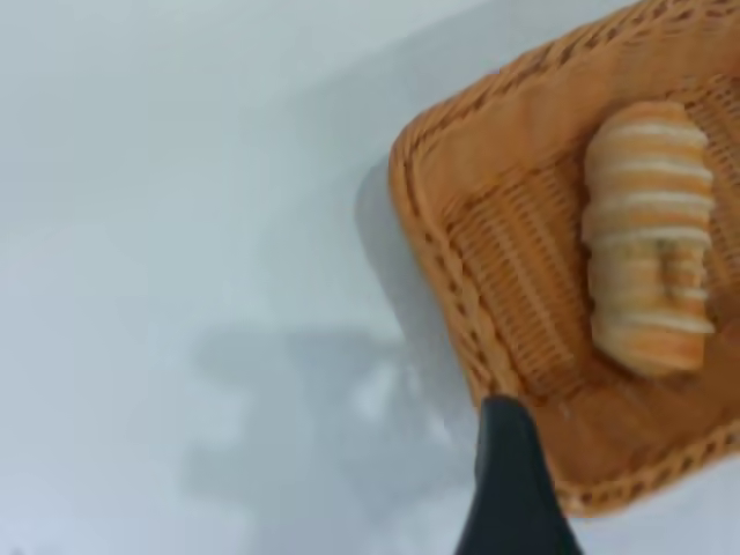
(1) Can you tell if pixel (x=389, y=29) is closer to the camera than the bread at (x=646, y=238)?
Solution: No.
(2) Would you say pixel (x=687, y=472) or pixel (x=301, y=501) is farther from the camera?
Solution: Pixel (x=301, y=501).
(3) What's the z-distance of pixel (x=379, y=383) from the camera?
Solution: About 15.5 in.
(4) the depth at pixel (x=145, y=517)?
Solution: About 14.7 in.
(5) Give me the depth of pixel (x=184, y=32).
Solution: About 15.8 in.
